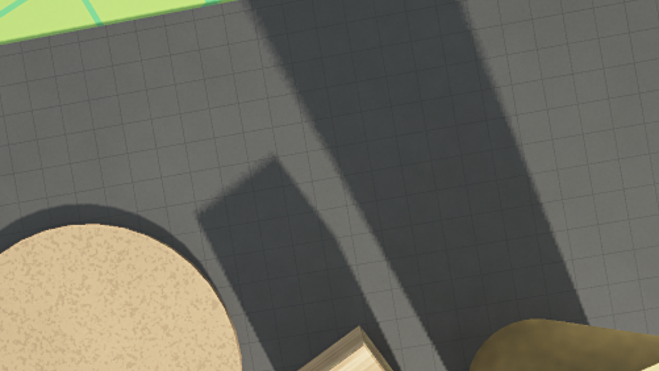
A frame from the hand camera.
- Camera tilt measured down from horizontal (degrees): 86°
